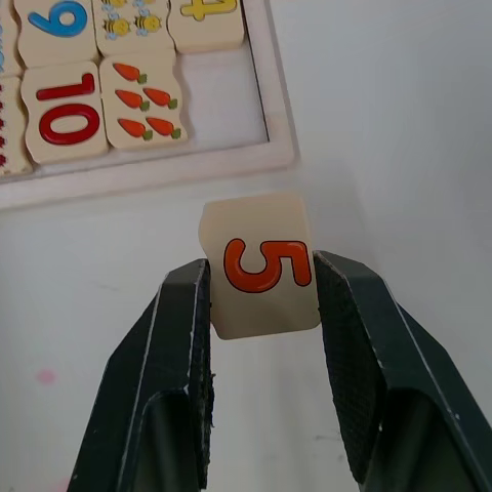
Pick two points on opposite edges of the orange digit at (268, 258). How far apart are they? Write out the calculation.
Actual span ≈ 1.2 cm
Opposite edges: (268, 241), (268, 290)
Span in pixels = 290 − 241 = 49 px
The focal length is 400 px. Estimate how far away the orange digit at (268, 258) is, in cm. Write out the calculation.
Distance = focal length × actual span ÷ span in pixels = 400 × 1.2 ÷ 49 = 9.8 cm
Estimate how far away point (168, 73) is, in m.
0.144
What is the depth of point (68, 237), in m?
0.142
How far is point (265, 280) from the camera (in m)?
0.097
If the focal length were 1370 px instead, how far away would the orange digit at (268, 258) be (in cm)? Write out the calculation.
Distance = focal length × actual span ÷ span in pixels = 1370 × 1.2 ÷ 49 = 33.6 cm
